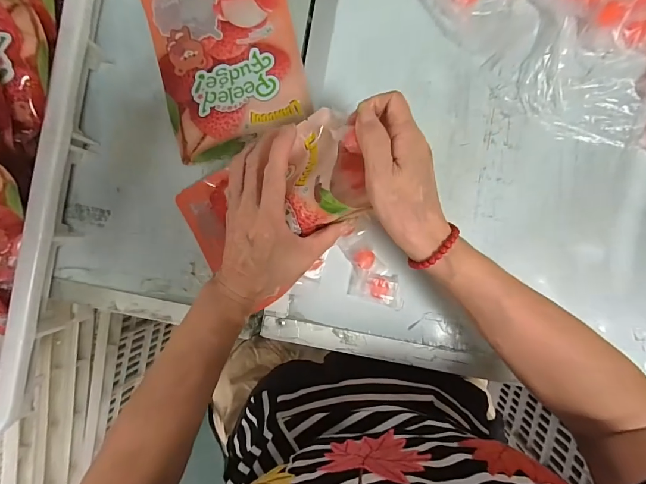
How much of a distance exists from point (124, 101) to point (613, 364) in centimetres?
52.2

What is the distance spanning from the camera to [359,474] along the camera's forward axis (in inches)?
9.30

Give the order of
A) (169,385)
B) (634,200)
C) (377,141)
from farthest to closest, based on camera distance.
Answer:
(634,200) > (169,385) > (377,141)

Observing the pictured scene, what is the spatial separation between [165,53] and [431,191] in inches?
13.54

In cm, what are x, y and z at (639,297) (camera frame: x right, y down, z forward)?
(33.2, 5.8, 37.8)

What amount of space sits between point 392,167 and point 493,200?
19.2 cm

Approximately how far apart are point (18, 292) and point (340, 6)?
1.438 ft

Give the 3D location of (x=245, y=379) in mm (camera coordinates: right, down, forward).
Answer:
(-104, 185, 485)

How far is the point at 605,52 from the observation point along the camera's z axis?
0.38 metres

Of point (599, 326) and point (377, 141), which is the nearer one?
point (377, 141)

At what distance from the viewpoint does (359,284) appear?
1.252 ft

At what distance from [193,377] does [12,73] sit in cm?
31.2

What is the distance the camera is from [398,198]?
24.7 cm

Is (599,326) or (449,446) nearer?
(449,446)

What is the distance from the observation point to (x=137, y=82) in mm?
408

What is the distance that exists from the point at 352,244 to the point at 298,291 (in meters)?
0.08

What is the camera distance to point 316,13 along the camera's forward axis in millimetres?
392

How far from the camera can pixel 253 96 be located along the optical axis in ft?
1.29

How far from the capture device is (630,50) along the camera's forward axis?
0.37m

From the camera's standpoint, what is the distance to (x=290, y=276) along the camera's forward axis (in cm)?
32.4

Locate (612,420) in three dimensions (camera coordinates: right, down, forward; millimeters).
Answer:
(200, 123, 249)

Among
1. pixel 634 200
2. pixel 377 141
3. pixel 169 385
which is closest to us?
pixel 377 141

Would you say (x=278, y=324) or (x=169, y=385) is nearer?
(x=169, y=385)
